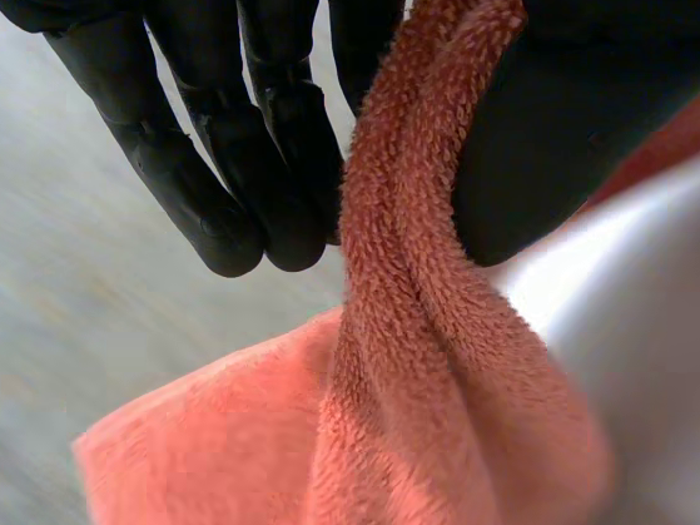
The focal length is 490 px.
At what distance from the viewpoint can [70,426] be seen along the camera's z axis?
0.564 metres

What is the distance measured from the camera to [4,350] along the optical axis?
1.795 feet

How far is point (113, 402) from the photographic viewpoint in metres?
0.579

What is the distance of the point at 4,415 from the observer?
54.4 cm

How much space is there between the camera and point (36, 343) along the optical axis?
1.829 ft

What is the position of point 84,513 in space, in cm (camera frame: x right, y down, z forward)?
(-31.4, 29.6, 56.7)

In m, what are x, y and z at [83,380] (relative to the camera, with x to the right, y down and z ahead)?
(-0.314, 0.139, 0.570)

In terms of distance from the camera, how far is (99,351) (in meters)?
0.576

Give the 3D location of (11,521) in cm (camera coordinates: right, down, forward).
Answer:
(-38.4, 29.4, 54.3)

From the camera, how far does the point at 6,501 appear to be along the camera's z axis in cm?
54.2

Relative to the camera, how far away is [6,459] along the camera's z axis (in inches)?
21.38

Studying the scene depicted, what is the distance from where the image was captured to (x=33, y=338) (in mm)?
557
